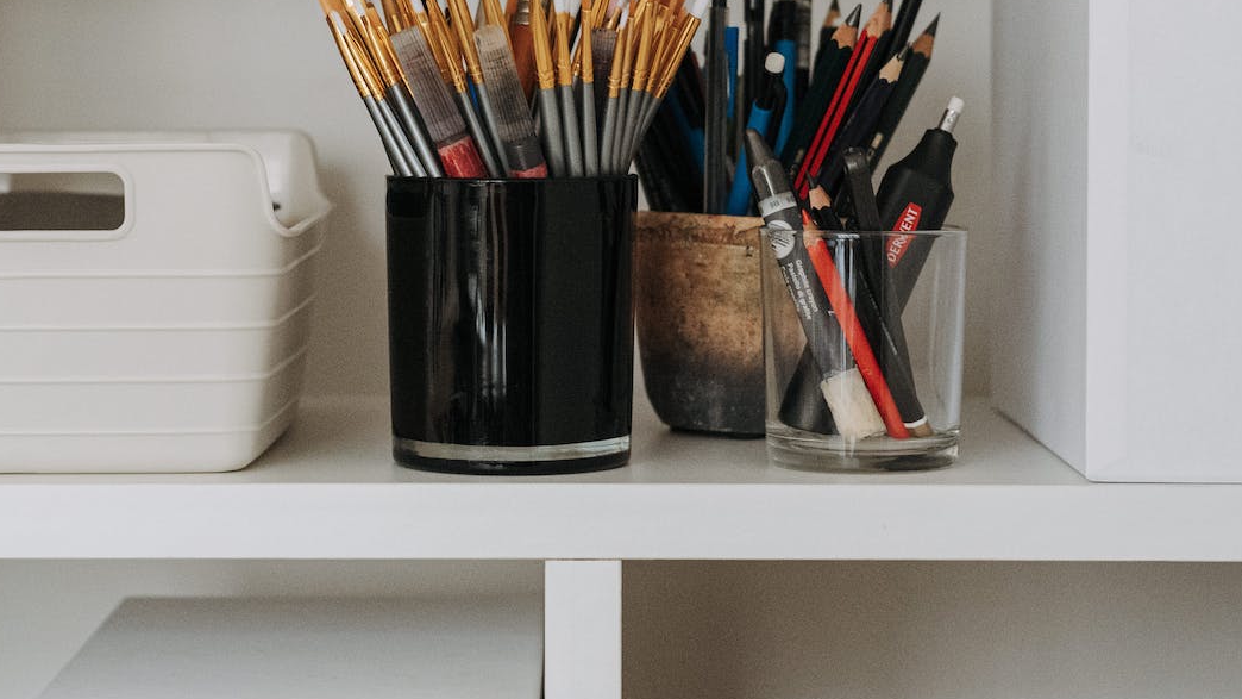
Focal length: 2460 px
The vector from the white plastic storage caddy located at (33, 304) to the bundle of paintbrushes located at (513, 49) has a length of 19.5 centimeters.
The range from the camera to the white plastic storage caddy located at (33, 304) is 87.5 centimeters.
